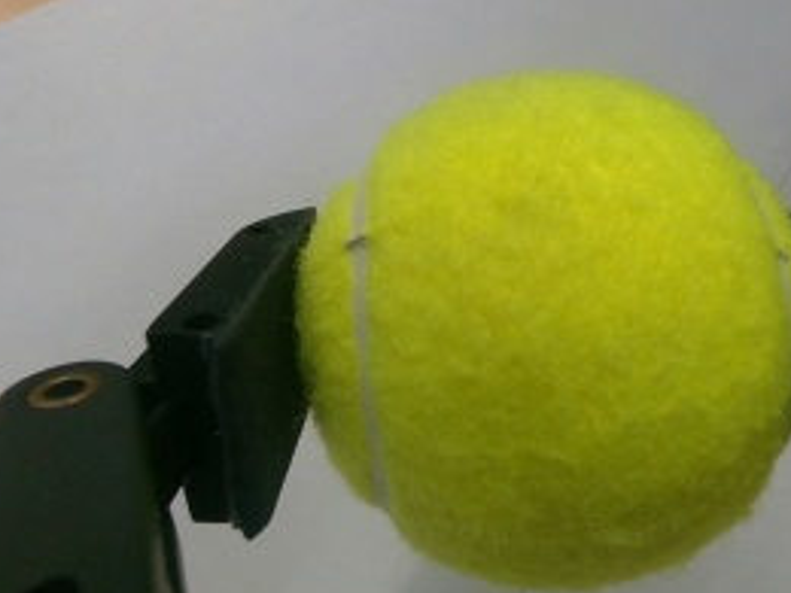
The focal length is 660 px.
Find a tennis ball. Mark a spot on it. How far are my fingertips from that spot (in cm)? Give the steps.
Where the fingertips would meet: at (527, 284), depth ≈ 10.8 cm
Tennis ball: at (558, 320), depth ≈ 5.5 cm
Forward = object depth − fingertip depth = 5.5 − 10.8 = -5.3 cm
Right of the fingertips ≈ 0.0 cm
Down from the fingertips ≈ 0.5 cm
Distance = √(forward² + right² + down²) = √((-5.3)² + 0.0² + 0.5²) = 5.3 cm
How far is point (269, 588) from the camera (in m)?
0.171
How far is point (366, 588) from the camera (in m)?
0.174
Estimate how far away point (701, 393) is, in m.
0.058
